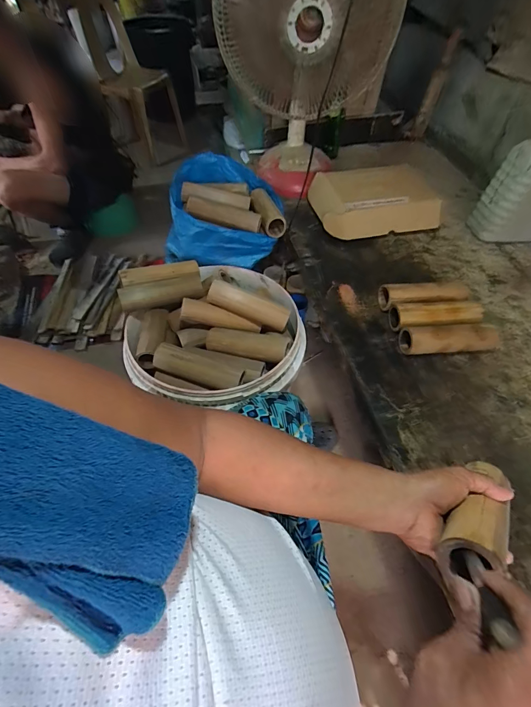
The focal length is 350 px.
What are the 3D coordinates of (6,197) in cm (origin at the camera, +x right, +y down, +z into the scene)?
(-94.0, -56.9, 126.9)

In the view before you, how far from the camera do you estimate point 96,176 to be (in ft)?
4.942

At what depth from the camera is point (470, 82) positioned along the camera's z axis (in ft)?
3.506

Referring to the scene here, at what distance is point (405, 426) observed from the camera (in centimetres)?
59.5

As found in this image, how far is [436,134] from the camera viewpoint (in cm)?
124.0

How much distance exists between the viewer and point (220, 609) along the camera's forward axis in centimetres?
26.9

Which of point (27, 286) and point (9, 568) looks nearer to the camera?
point (9, 568)

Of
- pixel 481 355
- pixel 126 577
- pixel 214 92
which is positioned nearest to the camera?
pixel 126 577

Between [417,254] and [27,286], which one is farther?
[27,286]

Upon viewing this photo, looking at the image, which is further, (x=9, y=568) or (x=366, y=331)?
(x=366, y=331)

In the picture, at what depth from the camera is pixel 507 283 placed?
0.842 m

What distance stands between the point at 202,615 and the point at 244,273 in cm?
74.7

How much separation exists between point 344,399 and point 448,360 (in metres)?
0.550

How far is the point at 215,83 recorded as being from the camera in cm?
221.2

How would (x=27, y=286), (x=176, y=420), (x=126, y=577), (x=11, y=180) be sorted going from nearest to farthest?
1. (x=126, y=577)
2. (x=176, y=420)
3. (x=11, y=180)
4. (x=27, y=286)

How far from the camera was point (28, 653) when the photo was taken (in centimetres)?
17.8

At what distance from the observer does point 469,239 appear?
36.72 inches

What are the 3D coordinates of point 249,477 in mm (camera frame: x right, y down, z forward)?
(-17, 134, 377)

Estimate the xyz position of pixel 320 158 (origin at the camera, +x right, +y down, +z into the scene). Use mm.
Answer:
(156, -552, 988)

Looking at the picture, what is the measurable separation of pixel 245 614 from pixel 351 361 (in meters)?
0.488

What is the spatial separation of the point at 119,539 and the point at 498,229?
1063 mm

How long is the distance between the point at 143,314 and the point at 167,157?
81.59 inches

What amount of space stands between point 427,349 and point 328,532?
0.616 meters
